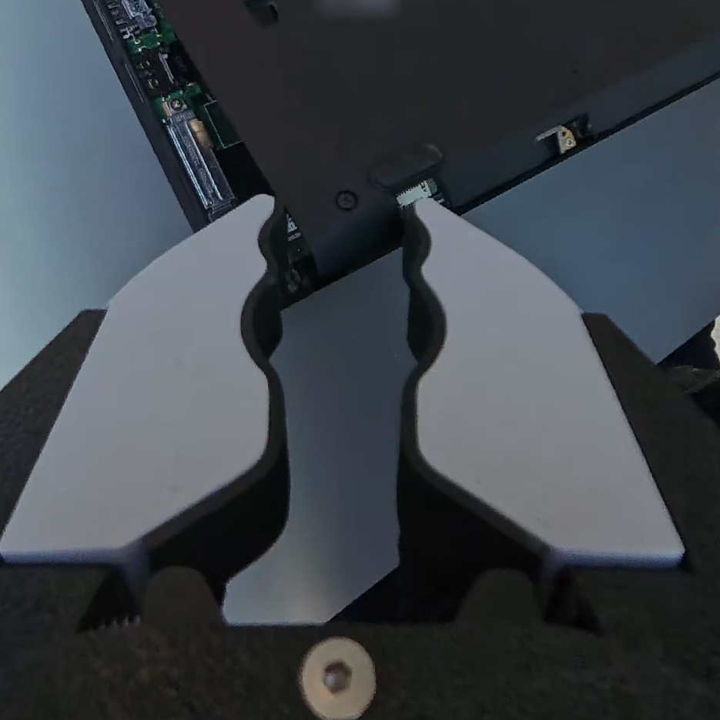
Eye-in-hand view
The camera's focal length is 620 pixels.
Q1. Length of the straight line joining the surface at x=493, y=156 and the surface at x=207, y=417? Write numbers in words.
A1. ten centimetres

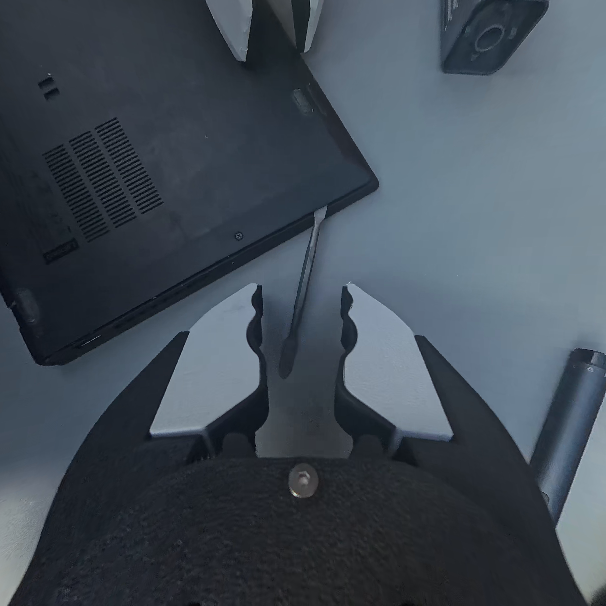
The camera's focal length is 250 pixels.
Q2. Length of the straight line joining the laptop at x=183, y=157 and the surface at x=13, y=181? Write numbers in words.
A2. nine centimetres

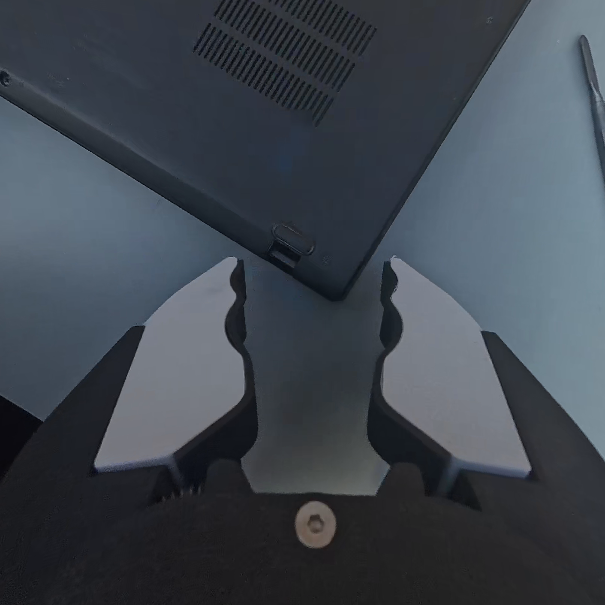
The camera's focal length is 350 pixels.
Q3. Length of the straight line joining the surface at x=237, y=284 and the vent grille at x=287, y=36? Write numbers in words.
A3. ten centimetres

